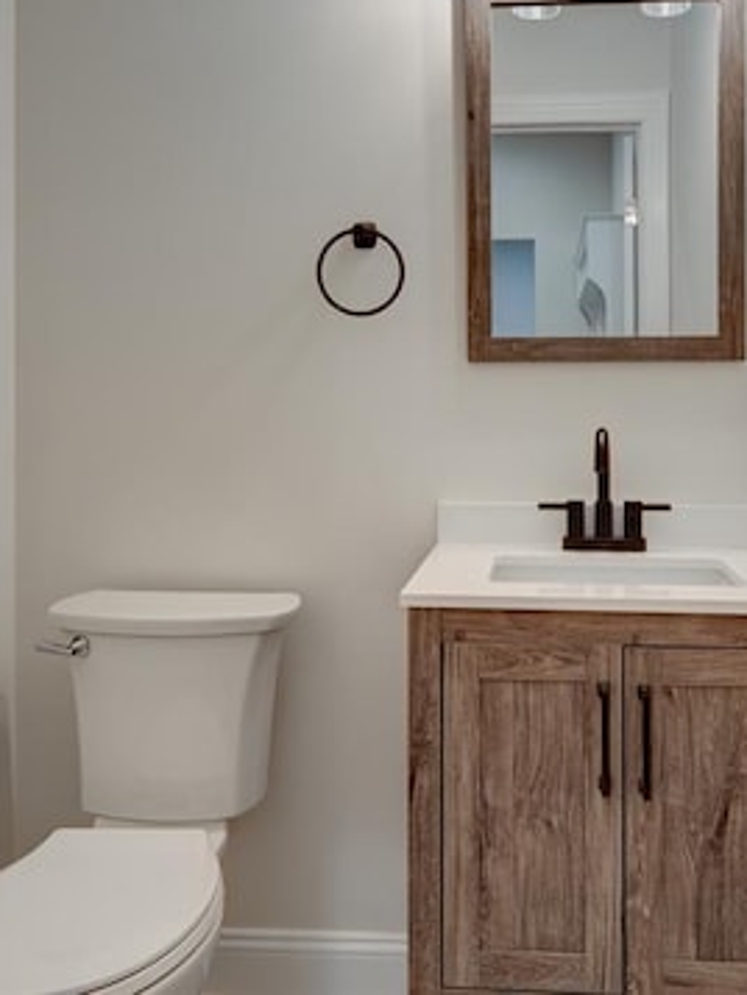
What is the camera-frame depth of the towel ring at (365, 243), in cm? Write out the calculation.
Edges: (360, 221), (360, 319)
True size parallel to the image plane ~ 21.0 cm
Apparent size = 319 - 221 = 98 px
Focal length ~ 870 px
Distance = focal length * true size / apparent size = 870 * 21.0 / 98 = 186.4 cm
